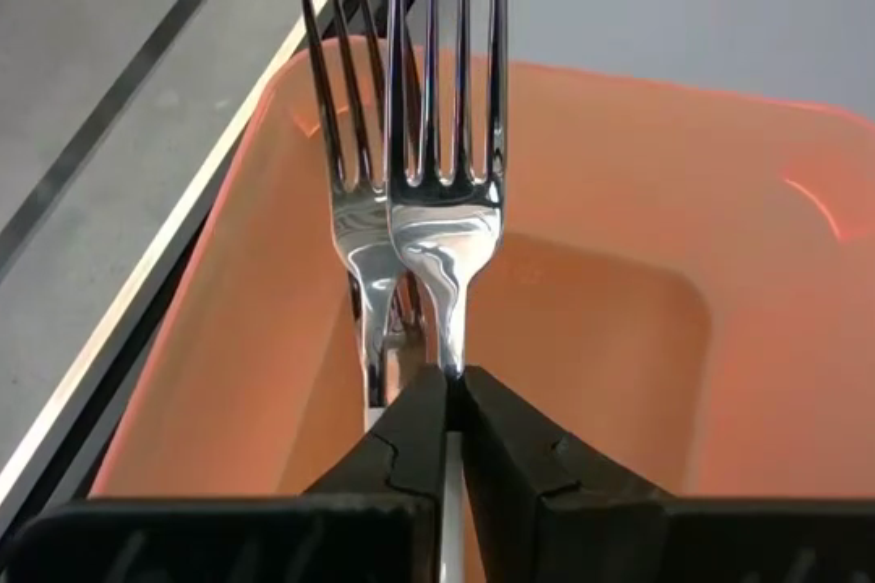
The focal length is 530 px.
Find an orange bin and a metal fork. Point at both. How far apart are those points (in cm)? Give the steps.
Orange bin: pixel (694, 306), depth ≈ 14.8 cm
Metal fork: pixel (444, 208), depth ≈ 10.8 cm
Gap in the image plane ≈ 7.7 cm
Depth gap = 14.8 - 10.8 = 4.0 cm
Straight-line distance = sqrt(gap in the image plane^2 + depth gap^2) = sqrt(7.7^2 + 4.0^2) = 8.7 cm
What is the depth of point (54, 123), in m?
1.329
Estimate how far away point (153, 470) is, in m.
0.111
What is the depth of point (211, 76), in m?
1.285
